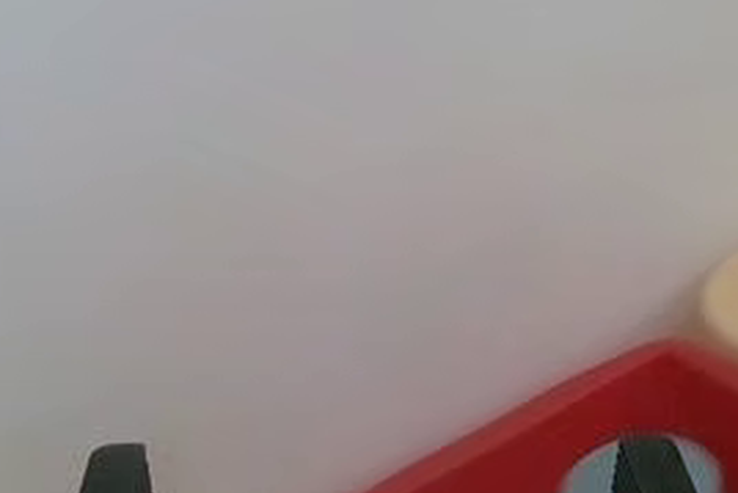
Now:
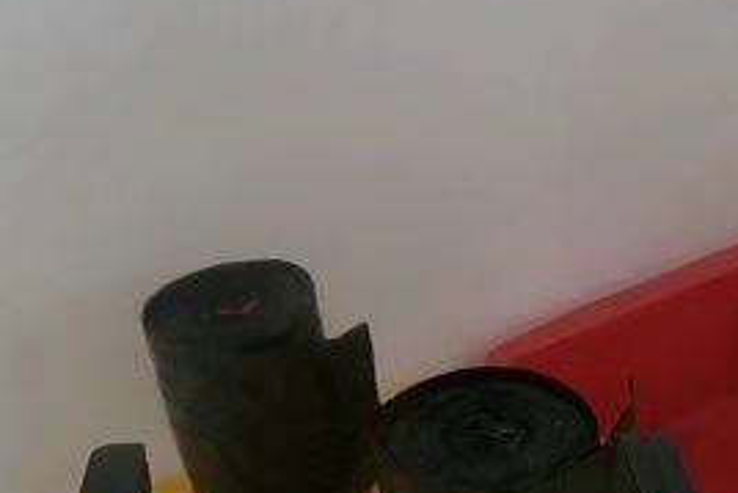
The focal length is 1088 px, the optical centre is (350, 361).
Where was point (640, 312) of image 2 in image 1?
[461, 471]
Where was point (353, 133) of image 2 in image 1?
[87, 356]
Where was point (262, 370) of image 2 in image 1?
out of view
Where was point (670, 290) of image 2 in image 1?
[495, 442]
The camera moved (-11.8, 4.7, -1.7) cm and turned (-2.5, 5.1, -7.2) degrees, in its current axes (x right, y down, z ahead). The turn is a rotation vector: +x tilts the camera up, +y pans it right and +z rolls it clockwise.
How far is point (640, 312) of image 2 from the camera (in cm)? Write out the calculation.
Match in image 1: (461, 471)
Lens distortion: small
With the camera's turn undone = (461, 471) rotated by (2.5, -5.1, 7.2) degrees = (352, 430)
Parallax in x = 352 - 640 = -288 px
Pixels from centre = 352 - 350 = 2 px
Depth = (focal length * move right - pixels from centre * move ahead) / parallax = (1088 * (-11.8) - 2 * (-1.7)) / (-288) = (-12838.4 - (-3.4)) / (-288) = -12835 / (-288) = 44.6 cm
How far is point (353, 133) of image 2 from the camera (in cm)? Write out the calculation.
Match in image 1: (87, 356)
Lens distortion: small
With the camera's turn undone = (87, 356) rotated by (2.5, -5.1, 7.2) degrees = (-13, 268)
Parallax in x = -13 - 353 = -366 px
Pixels from centre = -13 - 350 = -363 px
Depth = (focal length * move right - pixels from centre * move ahead) / parallax = (1088 * (-11.8) - (-363) * (-1.7)) / (-366) = (-12838.4 - 617.1) / (-366) = -13455.5 / (-366) = 36.8 cm
